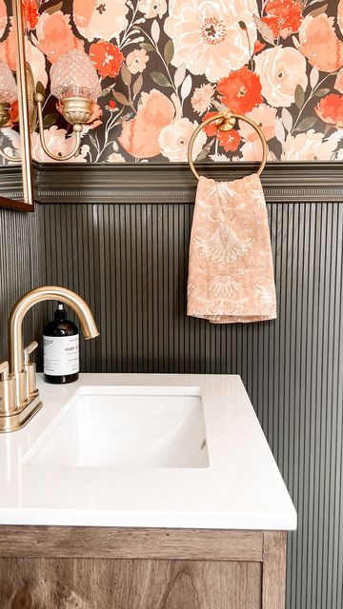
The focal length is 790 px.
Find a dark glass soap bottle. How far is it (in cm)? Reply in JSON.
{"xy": [61, 349], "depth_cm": 163.1}
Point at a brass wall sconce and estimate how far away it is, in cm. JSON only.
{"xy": [70, 96], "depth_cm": 164.2}
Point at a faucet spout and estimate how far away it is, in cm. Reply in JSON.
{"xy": [33, 301], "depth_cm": 146.6}
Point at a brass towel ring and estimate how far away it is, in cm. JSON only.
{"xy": [226, 127], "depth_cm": 172.9}
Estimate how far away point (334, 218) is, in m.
1.775
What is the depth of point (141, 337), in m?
1.824
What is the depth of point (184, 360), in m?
1.827
